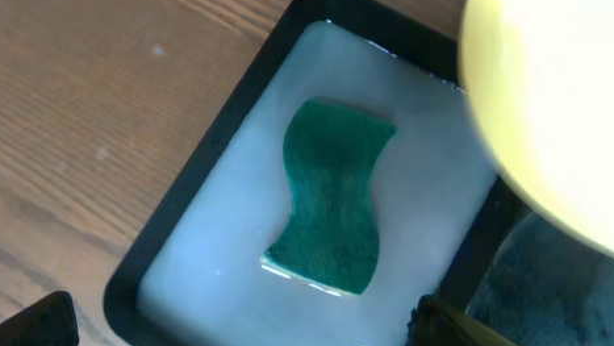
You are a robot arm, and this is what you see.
How far should the fingers shift up or down, in the wrist frame, to be in line with the small rectangular black tray located at (326, 0)? Measure in cm. No need to be exact. A correction of 4 cm up.
How far should the fingers shift up or down, in the wrist frame, to be in line with the yellow plate located at (560, 50)? Measure in cm. No need to be exact. A correction of 4 cm up.
Current distance from fingertips to the green sponge located at (324, 249)? Measure in cm. No need to be exact. 17 cm.
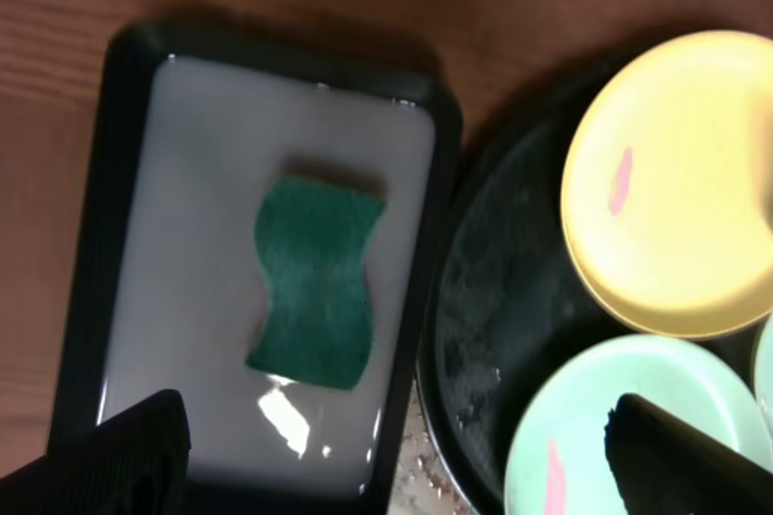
Current distance from fingertips to the green sponge located at (316, 216)? Measure in cm. No need to be exact. 19 cm.
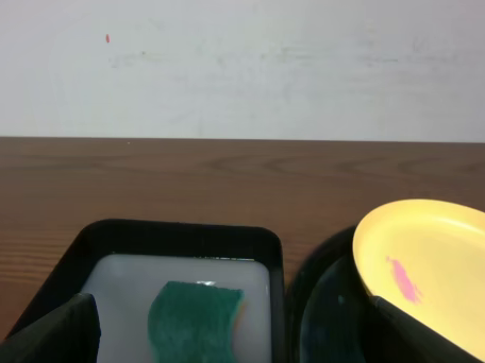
Current distance from fingertips to the green sponge located at (193, 311)? Measure in cm. No need to be exact. 17 cm.
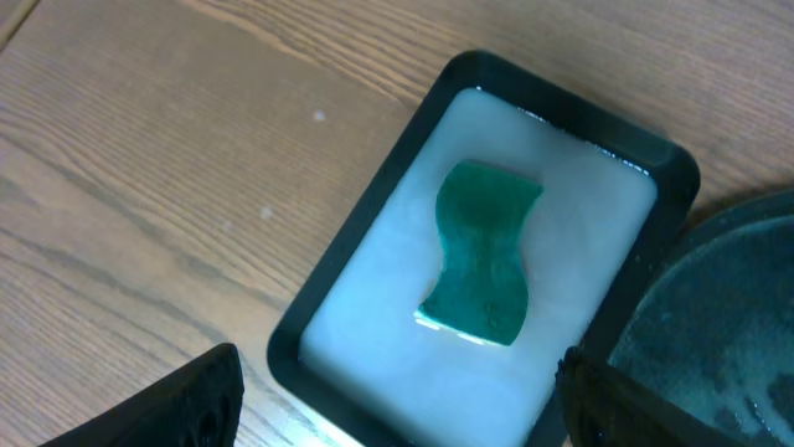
Current distance from fingertips to the small rectangular black tray located at (480, 70)? Measure in cm. No need to be exact. 26 cm.
